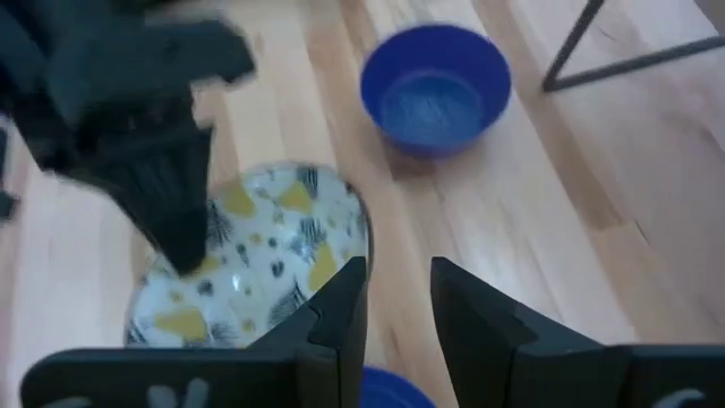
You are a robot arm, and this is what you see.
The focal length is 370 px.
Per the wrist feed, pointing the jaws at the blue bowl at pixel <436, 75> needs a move up.
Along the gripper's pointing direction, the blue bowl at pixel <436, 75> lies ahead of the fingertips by 0.257 m.
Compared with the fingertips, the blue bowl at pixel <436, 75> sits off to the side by 0.054 m right.
